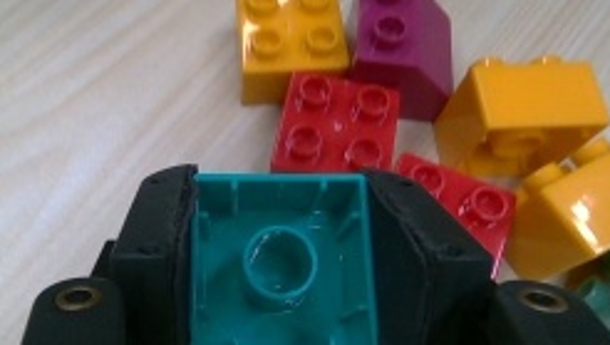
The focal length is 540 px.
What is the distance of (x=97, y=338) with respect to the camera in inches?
2.39

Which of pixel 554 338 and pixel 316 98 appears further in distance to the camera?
pixel 316 98

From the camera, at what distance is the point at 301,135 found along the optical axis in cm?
14.9

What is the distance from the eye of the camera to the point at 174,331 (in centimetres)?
7.5

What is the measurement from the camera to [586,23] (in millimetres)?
203

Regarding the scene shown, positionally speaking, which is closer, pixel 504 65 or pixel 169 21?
pixel 504 65

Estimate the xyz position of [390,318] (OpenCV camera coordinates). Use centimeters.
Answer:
(1.3, 2.4, 8.8)

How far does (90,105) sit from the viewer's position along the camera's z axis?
6.64 inches

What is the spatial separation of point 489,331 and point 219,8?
150mm

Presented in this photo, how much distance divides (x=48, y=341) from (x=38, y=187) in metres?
0.110

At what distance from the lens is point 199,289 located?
9.3 cm

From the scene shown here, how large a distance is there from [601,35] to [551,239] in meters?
0.096

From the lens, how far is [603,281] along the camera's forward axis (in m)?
0.148

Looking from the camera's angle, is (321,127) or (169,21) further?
(169,21)

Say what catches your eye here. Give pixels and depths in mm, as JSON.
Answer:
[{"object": "teal brick", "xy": [281, 264], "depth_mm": 98}, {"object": "red brick", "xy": [335, 122], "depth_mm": 152}, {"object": "purple brick", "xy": [405, 26], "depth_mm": 152}, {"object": "yellow brick", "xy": [293, 35], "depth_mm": 163}]

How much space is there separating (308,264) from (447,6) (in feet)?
0.455

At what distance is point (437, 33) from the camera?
169 mm

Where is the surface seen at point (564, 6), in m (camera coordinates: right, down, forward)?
(0.090, -0.059, 0.205)
